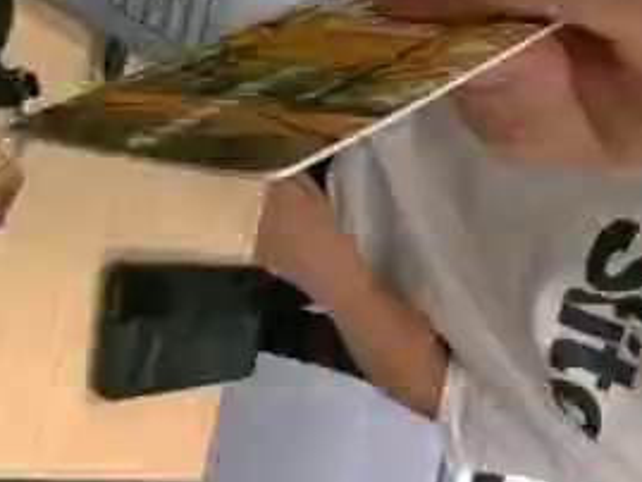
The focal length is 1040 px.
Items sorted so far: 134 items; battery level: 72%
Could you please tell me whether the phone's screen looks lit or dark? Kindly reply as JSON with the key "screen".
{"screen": "dark"}
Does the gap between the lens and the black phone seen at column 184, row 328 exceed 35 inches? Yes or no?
no
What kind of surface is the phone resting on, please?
The phone is resting on a light, wood-coloured tabletop.
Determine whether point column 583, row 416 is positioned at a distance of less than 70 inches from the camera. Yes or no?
yes
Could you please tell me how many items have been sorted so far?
So far, 134 items have been sorted.
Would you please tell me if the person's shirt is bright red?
No, it is grey.
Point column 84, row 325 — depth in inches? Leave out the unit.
21.9
